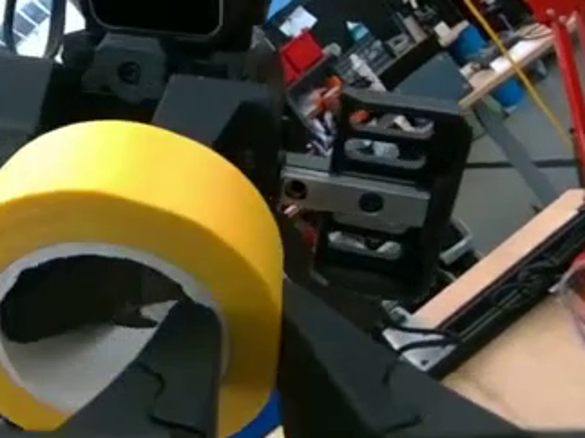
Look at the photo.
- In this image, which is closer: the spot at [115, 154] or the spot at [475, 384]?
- the spot at [115, 154]
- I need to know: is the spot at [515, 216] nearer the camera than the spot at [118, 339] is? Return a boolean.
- false
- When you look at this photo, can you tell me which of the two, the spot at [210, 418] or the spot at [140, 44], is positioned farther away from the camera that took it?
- the spot at [140, 44]
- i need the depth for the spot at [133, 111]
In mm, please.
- 176 millimeters
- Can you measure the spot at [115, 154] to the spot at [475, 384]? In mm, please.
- 656 millimeters
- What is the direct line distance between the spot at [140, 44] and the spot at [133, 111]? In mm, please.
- 22 millimeters
